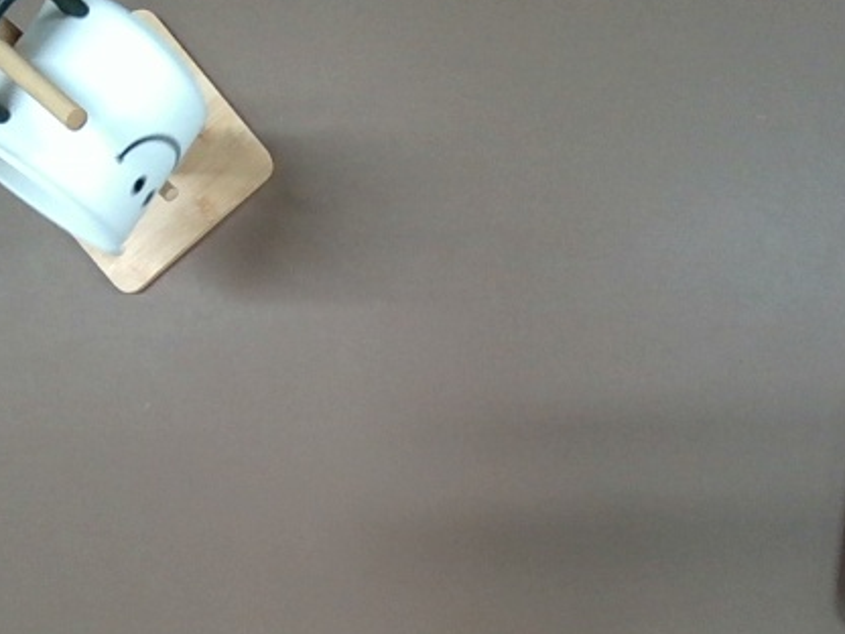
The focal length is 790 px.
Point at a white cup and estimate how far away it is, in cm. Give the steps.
Position in the image: (92, 179)
Opposite edges: (4, 183), (124, 9)
Apparent size = √((124 - 4)² + (183 - 9)²) = 211 px
Physical size ≈ 9.6 cm
Depth = focal length · physical size / apparent size = 790 · 9.6 / 211 = 35.9 cm
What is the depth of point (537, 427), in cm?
64.1
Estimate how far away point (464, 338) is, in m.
0.633
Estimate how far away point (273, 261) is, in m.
0.629
